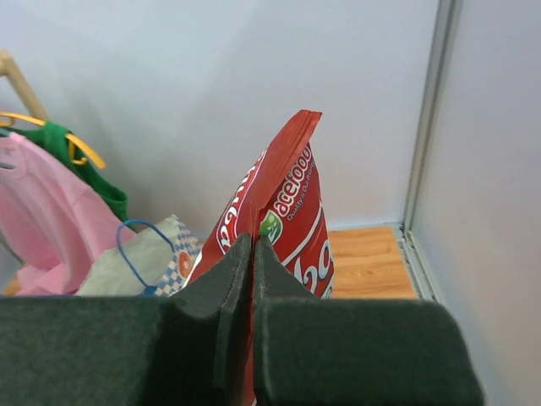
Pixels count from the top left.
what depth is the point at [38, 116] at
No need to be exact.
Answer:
About 634 millimeters.
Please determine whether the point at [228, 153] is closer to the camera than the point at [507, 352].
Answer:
Nope.
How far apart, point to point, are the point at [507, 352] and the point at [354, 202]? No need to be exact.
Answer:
About 467 millimeters.
